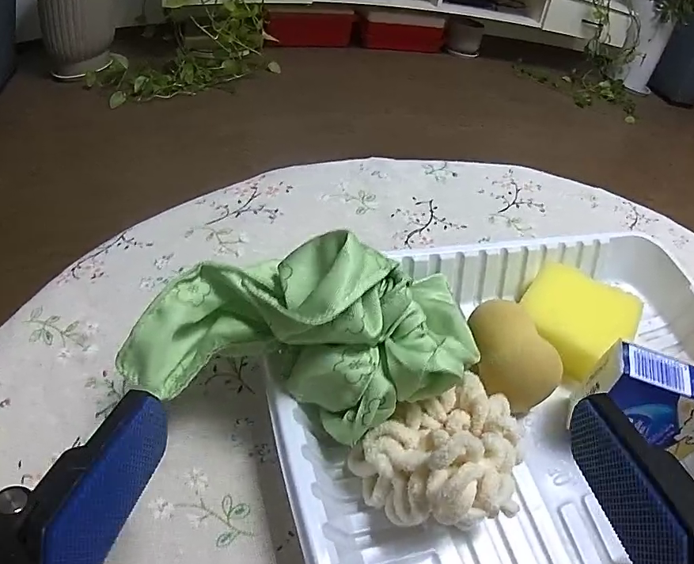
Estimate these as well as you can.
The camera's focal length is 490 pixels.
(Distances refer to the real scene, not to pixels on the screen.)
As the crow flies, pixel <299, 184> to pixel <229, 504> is 21.0 centimetres.
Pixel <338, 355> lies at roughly 16.7 centimetres from the camera.
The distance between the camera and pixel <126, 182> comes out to 103.9 centimetres.
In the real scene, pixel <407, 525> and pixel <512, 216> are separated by 23.9 centimetres, point to point.
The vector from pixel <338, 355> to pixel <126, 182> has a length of 104.2 centimetres.
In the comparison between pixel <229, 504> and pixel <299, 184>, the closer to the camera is pixel <229, 504>.
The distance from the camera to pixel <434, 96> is 154.0 centimetres.
